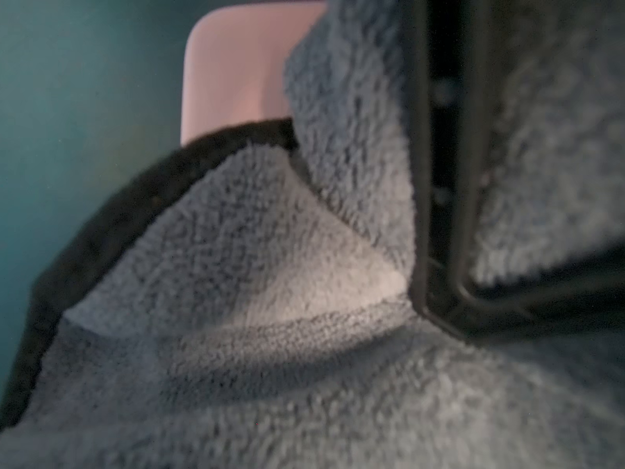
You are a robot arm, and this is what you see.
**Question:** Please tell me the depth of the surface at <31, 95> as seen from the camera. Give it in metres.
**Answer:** 0.104m

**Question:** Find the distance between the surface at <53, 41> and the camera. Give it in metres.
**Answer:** 0.106m

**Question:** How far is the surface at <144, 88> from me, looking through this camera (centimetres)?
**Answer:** 10.5cm

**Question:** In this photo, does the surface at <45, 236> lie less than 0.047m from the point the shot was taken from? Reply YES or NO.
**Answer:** NO

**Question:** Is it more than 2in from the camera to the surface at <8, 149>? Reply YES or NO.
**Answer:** YES

